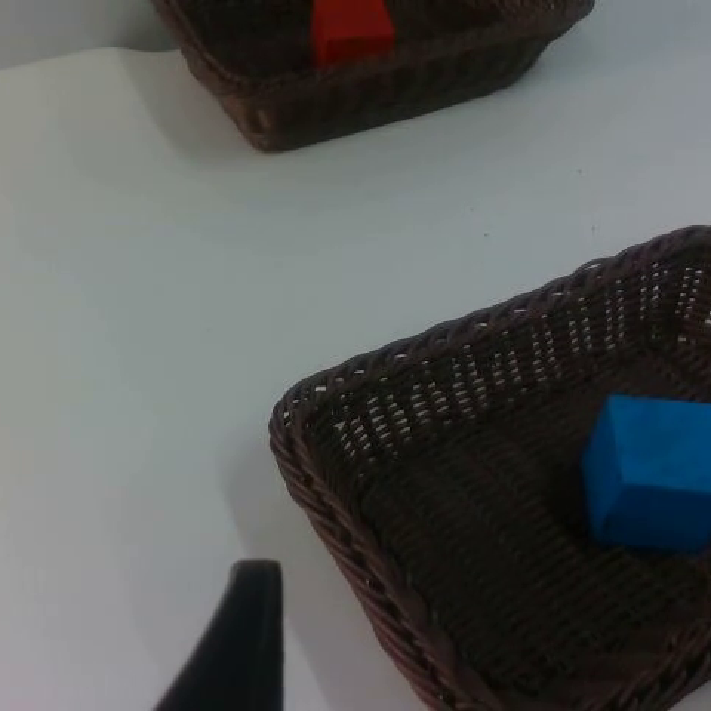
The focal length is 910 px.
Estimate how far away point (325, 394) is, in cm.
43.2
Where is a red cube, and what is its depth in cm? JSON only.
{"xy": [350, 30], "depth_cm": 62.8}
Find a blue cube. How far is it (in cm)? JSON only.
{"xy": [655, 471], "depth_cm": 39.6}
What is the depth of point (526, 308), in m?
0.46
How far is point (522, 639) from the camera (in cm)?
40.4
